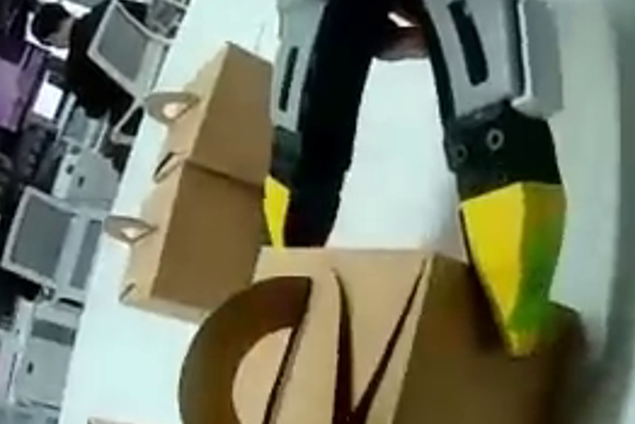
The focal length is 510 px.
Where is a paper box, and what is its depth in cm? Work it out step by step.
Position in the image: (192, 238)
Opposite edges: (154, 311), (209, 171)
Span in the image = √((209 − 154)² + (311 − 171)²) = 150 px
Real span ≈ 10.5 cm
Depth = focal length × real span ÷ span in the image = 510 × 10.5 ÷ 150 = 35.7 cm
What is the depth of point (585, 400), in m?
0.152
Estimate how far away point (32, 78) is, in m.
2.728
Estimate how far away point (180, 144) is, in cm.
37.4
